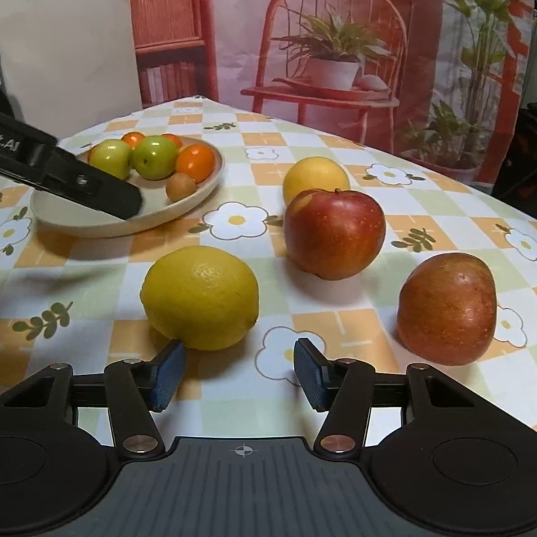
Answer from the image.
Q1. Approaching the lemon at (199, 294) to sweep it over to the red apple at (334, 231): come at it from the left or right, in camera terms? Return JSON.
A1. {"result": "left"}

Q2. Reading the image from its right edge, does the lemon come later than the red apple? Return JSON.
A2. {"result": "yes"}

